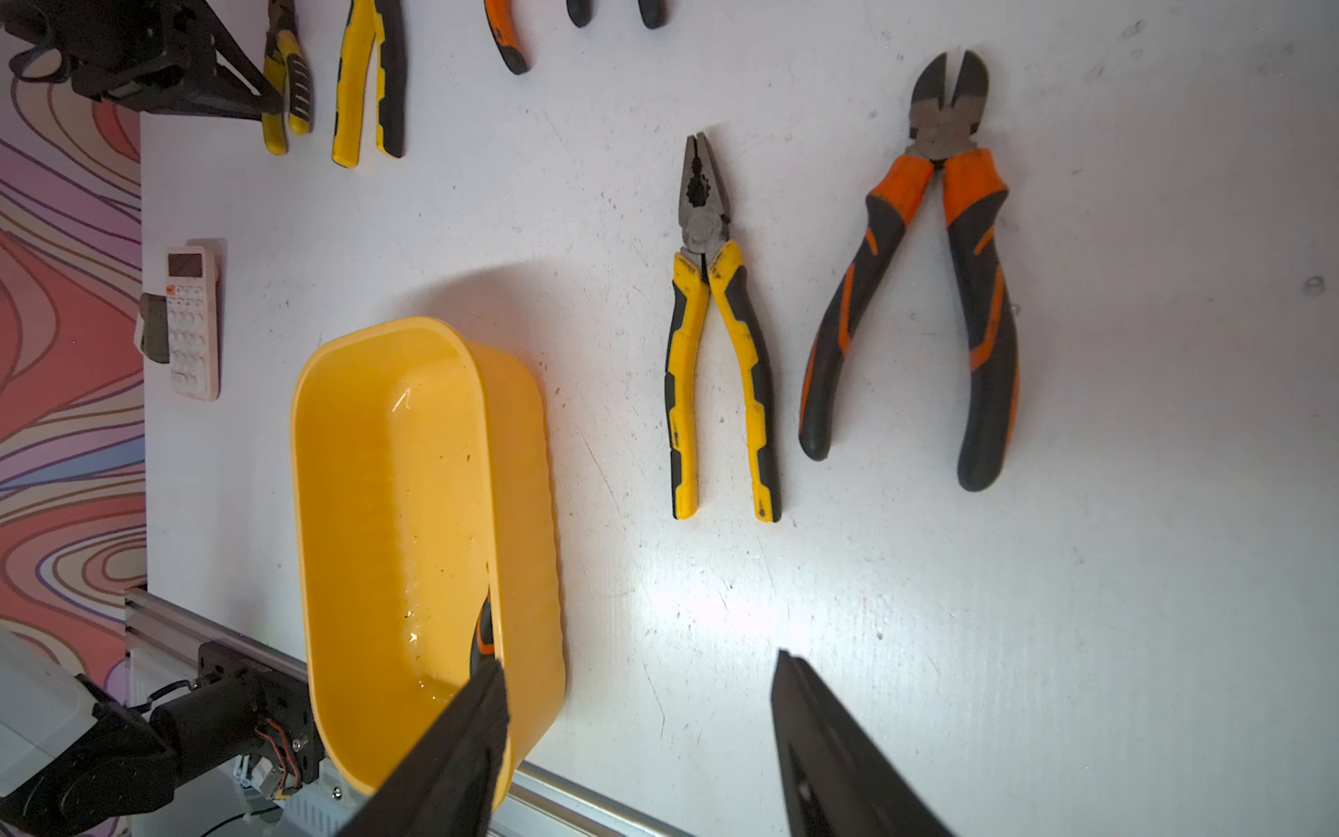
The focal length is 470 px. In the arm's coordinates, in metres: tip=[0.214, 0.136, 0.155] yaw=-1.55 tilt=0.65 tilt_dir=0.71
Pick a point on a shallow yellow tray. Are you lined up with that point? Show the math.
Shallow yellow tray: pixel (420, 455)
Spot straight below the gripper: (785, 539)
Gap right in the image: about -0.252 m
Gap up in the image: about 0.030 m
Image right, in the arm's axes = (cos(yaw), sin(yaw)) = (cos(-1.55), sin(-1.55)) = (0.021, -1.000)
Image up, in the arm's axes = (-sin(yaw), cos(yaw)) = (1.000, 0.021)
Move = gap right * image right + gap up * image up = -0.252 * (0.021, -1.000) + 0.030 * (1.000, 0.021) = (0.025, 0.253) m
Target = tip + move = (0.214, 0.136) + (0.025, 0.253) = (0.239, 0.389) m
Distance to move = sqrt(0.025^2 + 0.253^2) = 0.254 m
Lined up (within 0.02 m)? 0.254 >= 0.02, so no
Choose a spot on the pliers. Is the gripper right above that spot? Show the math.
Pliers: pixel (946, 149)
Spot straight below the gripper: (785, 539)
Gap right in the image: about 0.065 m
Gap up in the image: about 0.152 m
Image right, in the arm's axes = (cos(yaw), sin(yaw)) = (cos(-1.55), sin(-1.55)) = (0.021, -1.000)
Image up, in the arm's axes = (-sin(yaw), cos(yaw)) = (1.000, 0.021)
Move = gap right * image right + gap up * image up = 0.065 * (0.021, -1.000) + 0.152 * (1.000, 0.021) = (0.153, -0.062) m
Target = tip + move = (0.214, 0.136) + (0.153, -0.062) = (0.367, 0.074) m
Distance to move = sqrt(0.153^2 + (-0.062)^2) = 0.165 m
Lined up (within 0.02 m)? 0.165 >= 0.02, so no
